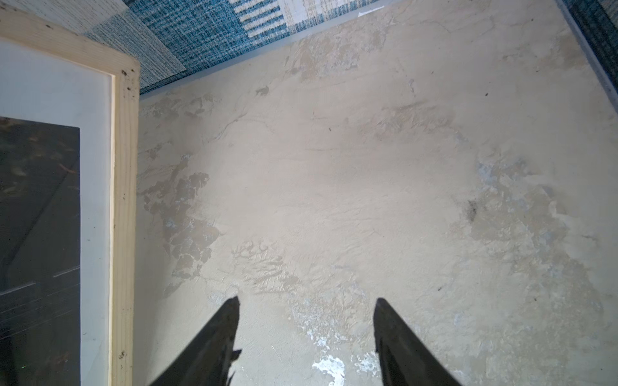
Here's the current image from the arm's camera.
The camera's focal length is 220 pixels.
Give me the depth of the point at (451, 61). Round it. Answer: 11 in.
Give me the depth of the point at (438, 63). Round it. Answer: 11 in.
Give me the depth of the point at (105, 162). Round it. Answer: 9 in.
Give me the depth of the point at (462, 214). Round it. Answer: 9 in.
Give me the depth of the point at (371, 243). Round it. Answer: 10 in.
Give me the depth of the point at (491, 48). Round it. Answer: 10 in.
